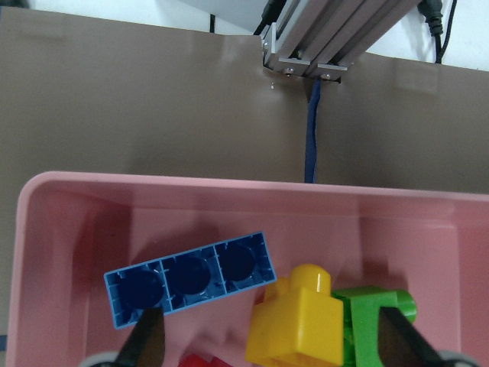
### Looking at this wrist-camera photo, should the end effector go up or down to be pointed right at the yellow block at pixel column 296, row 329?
Down.

